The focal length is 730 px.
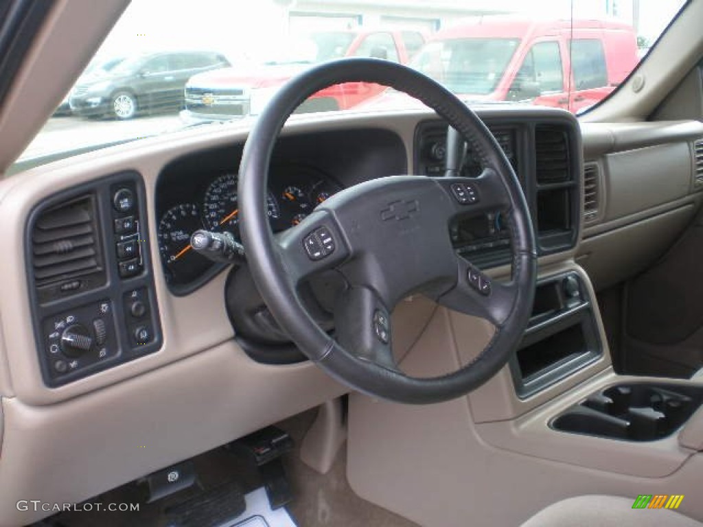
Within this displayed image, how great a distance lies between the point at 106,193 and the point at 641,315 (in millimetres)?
2491

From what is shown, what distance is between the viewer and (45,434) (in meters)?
1.24

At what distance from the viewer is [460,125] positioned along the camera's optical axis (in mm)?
1349

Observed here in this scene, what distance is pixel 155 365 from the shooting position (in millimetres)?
1330

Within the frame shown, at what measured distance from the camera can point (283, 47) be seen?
185cm

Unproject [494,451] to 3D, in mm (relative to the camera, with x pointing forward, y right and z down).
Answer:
(1792, 350, 460)

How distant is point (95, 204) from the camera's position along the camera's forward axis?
4.00 feet

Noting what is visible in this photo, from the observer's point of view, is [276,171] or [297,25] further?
[297,25]

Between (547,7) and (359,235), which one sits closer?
(359,235)

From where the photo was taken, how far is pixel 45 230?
3.87 feet

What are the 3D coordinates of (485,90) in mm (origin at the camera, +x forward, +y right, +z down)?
(2494, 454, -587)

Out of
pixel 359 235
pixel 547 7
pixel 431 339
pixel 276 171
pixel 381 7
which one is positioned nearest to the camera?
pixel 359 235

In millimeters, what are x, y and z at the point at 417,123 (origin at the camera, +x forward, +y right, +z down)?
(1649, 149, -316)

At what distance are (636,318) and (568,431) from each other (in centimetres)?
155

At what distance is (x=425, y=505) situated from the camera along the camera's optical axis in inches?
76.5

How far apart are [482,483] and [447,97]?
3.22 feet

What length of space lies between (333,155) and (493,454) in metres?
0.82

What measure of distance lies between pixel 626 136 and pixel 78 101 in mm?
1895

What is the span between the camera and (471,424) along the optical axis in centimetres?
183

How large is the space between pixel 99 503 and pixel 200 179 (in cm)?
93

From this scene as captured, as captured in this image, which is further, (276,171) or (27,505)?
(276,171)

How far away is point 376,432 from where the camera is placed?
2.03 metres

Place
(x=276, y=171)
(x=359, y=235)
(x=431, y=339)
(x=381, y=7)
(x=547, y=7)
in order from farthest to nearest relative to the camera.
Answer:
(x=547, y=7)
(x=381, y=7)
(x=431, y=339)
(x=276, y=171)
(x=359, y=235)
